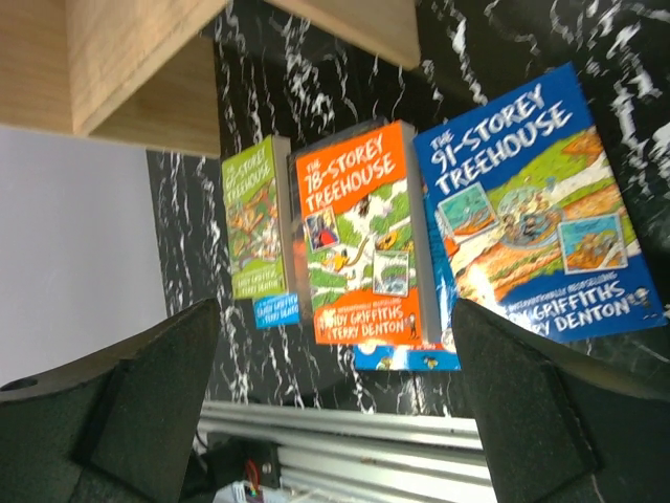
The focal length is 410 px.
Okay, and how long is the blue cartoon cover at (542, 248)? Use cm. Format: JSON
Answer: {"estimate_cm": 19.5}
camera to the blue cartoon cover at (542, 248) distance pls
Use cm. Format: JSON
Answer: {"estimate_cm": 31.0}
